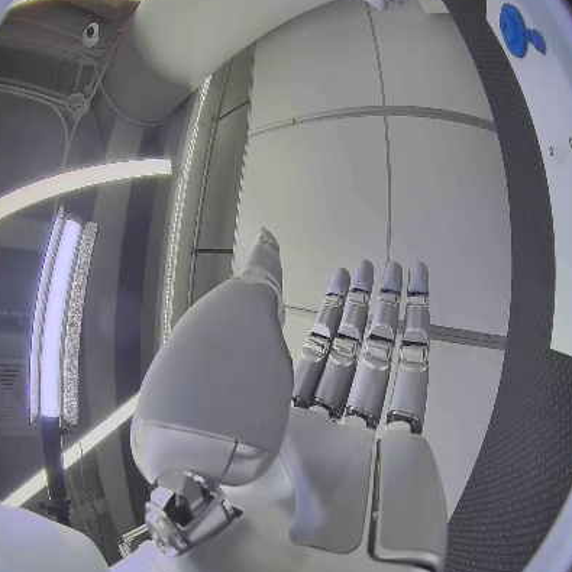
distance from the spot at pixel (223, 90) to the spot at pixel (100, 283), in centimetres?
approx 223.2 centimetres
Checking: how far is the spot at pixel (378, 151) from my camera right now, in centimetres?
That's 84.0 centimetres.
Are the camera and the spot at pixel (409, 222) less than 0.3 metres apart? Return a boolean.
False
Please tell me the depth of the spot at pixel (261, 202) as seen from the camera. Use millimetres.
It's roughly 1171 millimetres from the lens.
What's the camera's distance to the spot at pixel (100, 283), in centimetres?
138.3 centimetres from the camera.
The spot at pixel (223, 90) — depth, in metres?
Maybe 1.934 metres.
